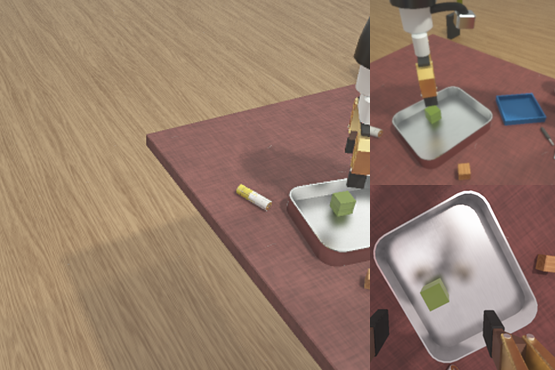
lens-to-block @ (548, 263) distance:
22.6 cm
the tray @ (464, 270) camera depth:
23.6 cm
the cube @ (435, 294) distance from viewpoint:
21.0 cm
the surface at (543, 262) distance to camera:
23.1 cm
